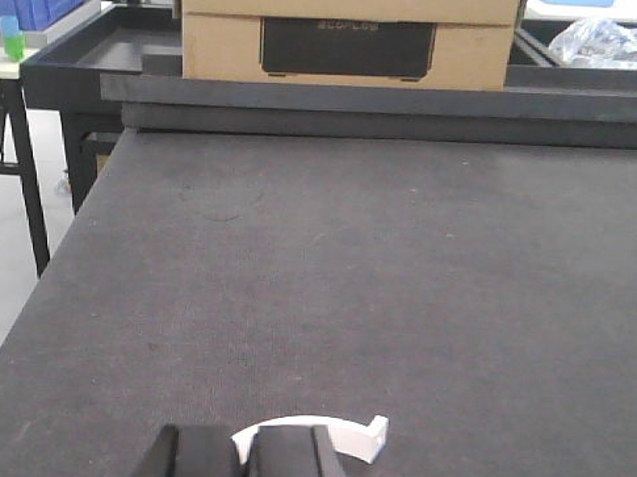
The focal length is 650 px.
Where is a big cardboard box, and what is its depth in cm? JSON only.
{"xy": [376, 42], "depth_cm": 93.2}
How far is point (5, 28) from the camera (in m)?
1.409
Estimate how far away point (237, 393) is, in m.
0.521
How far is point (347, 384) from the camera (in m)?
0.529
